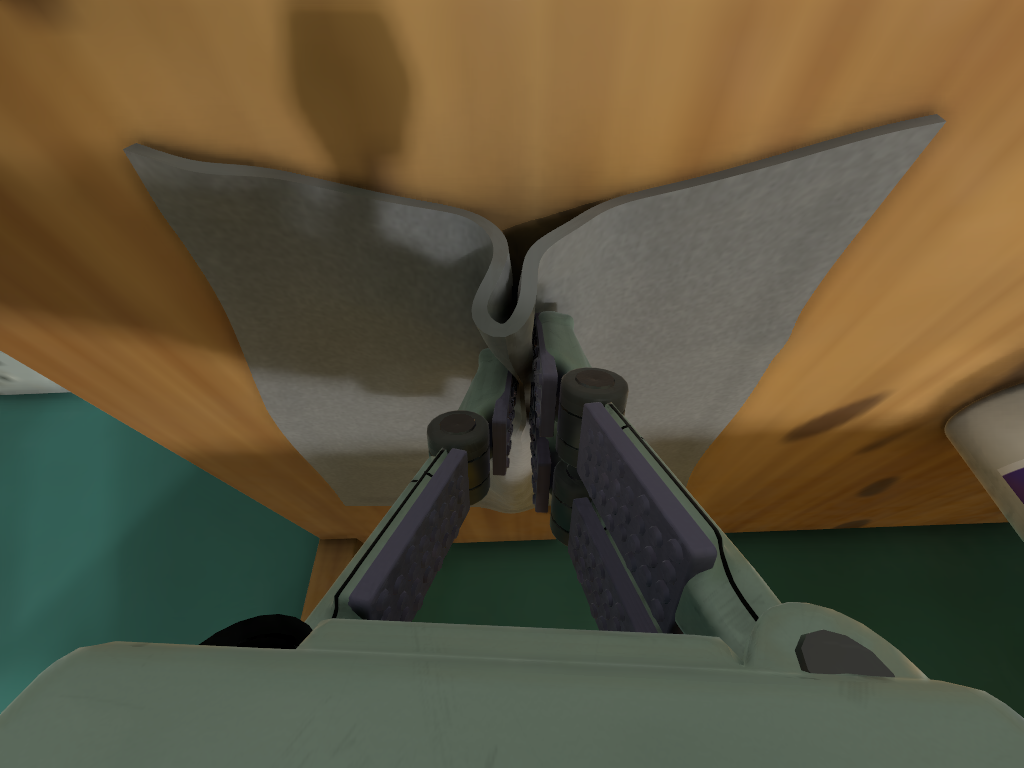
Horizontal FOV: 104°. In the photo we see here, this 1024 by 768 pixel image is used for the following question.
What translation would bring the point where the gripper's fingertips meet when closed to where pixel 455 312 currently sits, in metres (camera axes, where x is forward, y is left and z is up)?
(0.018, 0.025, 0.029)

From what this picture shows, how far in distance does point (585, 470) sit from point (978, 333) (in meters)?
0.238

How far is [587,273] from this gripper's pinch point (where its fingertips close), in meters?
0.048

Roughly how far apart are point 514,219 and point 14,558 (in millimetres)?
805

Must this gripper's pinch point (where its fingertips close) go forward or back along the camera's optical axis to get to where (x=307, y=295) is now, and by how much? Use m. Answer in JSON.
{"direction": "forward", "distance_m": 0.023}

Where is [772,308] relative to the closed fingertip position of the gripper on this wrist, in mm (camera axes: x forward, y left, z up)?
(35, -105, 34)

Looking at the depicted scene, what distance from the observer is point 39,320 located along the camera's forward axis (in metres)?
0.166

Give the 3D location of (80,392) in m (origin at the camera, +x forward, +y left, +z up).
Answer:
(0.209, 0.227, -0.004)

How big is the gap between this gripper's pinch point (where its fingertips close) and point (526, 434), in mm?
33

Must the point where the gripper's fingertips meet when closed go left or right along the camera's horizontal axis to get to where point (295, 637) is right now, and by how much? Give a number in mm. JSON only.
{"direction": "left", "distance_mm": 32}

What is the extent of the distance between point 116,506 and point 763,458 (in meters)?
0.792

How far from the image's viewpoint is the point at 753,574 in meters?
0.051

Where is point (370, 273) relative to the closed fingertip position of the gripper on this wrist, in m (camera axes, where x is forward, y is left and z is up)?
(0.014, 0.055, 0.043)

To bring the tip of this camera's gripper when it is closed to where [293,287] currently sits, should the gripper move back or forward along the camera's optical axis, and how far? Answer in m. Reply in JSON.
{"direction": "forward", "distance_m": 0.020}

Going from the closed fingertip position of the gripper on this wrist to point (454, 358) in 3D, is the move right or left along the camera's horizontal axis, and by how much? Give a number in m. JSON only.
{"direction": "left", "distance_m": 0.028}

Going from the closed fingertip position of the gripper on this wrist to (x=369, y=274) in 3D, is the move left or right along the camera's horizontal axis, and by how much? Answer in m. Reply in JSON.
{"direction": "left", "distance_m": 0.056}

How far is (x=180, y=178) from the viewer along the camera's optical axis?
112 millimetres

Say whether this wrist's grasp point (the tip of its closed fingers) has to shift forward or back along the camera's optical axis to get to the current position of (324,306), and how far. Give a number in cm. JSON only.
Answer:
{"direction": "forward", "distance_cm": 2.8}

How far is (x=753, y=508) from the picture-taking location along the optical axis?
0.411 metres

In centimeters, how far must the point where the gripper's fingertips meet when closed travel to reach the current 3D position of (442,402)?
9.4
